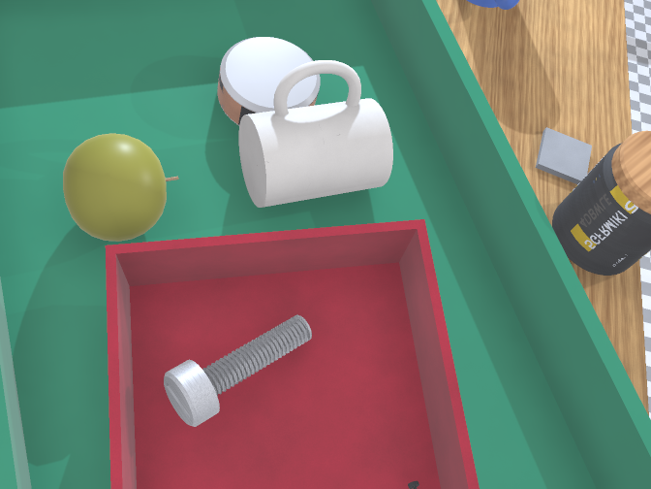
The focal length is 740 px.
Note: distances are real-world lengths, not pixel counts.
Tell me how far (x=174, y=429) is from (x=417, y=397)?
6.39 inches

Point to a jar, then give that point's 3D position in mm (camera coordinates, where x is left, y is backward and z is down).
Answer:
(631, 202), at (-227, -554, -31)

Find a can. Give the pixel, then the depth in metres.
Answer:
[262,76], 0.609 metres

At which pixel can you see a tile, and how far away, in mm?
(563, 156), 681 mm

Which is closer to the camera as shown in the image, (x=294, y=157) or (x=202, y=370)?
(x=202, y=370)

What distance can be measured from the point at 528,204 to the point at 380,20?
268 millimetres

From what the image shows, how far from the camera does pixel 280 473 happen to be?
471 millimetres

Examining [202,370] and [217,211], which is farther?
[217,211]

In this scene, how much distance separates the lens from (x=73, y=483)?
463 millimetres

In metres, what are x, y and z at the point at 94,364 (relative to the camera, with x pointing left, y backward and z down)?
(0.159, -0.501, 0.082)

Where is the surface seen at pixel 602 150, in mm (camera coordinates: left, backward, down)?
(-261, -703, -88)

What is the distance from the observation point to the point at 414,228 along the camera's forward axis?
18.99 inches

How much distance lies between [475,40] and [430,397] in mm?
404

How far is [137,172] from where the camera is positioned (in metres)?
0.497

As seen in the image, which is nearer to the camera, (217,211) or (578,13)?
(217,211)

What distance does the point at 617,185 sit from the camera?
0.560 m

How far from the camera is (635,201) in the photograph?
54.9 centimetres

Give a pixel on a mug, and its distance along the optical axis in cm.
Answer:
(315, 144), 54.5 cm

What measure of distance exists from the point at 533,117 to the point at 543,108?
0.75 inches

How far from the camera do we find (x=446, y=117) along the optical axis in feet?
2.092

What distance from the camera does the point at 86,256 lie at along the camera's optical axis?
53.8 cm
